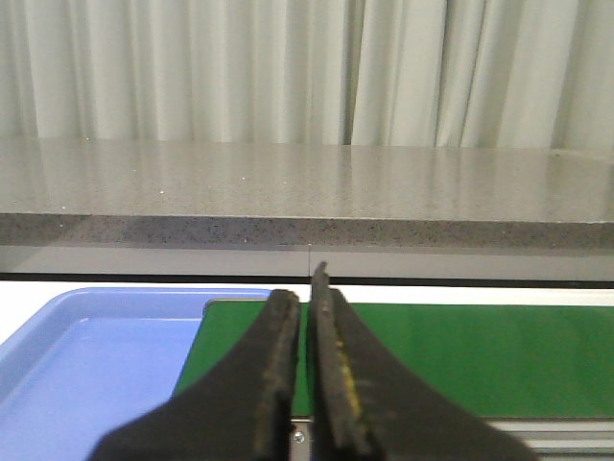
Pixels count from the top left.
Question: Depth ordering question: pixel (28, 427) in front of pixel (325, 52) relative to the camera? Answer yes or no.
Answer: yes

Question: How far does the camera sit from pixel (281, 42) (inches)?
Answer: approx. 43.5 inches

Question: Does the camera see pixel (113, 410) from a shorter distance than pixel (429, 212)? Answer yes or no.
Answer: yes

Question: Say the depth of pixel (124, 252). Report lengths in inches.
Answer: approx. 24.9 inches

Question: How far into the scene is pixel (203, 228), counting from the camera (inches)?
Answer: approx. 24.3 inches

